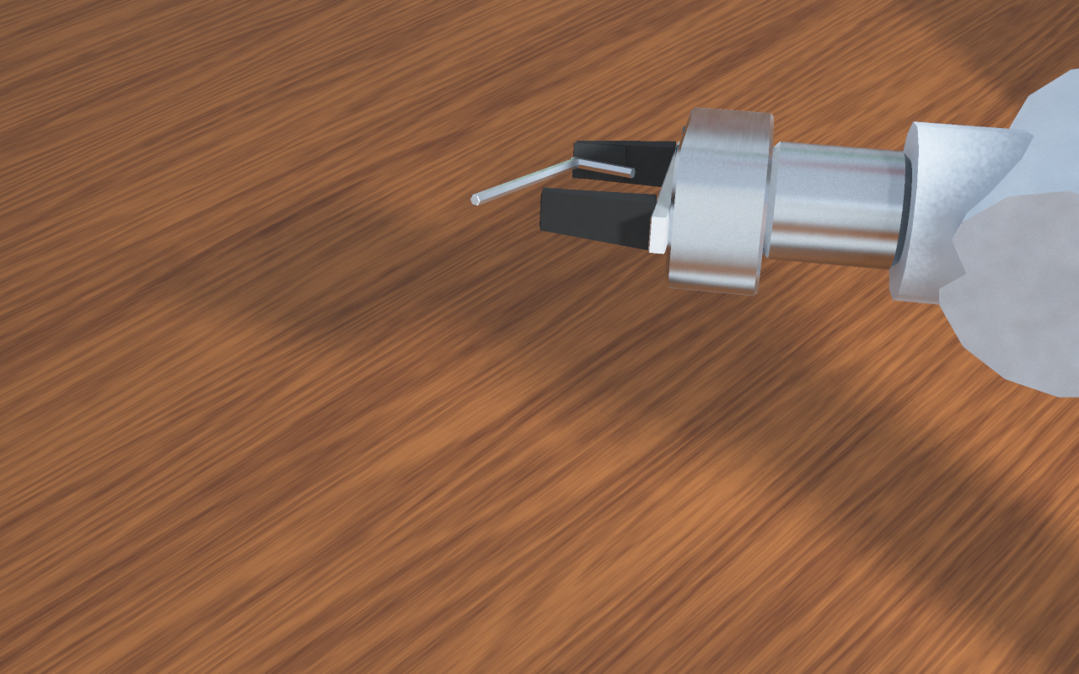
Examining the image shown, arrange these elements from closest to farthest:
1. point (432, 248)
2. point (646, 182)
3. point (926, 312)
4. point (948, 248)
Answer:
point (948, 248), point (646, 182), point (926, 312), point (432, 248)

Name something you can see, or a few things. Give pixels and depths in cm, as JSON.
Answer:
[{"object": "hex key", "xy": [549, 173], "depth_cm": 52.4}]

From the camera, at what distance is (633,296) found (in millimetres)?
802

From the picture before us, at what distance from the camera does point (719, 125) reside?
1.638ft

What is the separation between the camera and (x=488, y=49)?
1.036 meters

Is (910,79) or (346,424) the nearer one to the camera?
(346,424)

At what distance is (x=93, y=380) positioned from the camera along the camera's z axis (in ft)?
2.462

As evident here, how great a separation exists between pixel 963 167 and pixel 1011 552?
0.268 metres

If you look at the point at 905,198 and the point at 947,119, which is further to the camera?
the point at 947,119

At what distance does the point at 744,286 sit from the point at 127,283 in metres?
0.489

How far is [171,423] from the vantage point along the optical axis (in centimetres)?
72.3

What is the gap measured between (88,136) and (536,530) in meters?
0.505

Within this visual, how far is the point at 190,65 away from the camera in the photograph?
1022 mm

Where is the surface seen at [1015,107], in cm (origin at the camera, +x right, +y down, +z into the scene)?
(35.9, -17.4, 96.2)

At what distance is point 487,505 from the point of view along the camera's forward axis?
2.216 feet

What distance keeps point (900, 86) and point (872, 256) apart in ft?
1.806

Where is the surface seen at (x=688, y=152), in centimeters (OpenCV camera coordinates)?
(5.4, -6.6, 45.9)

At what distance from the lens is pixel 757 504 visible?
2.211ft
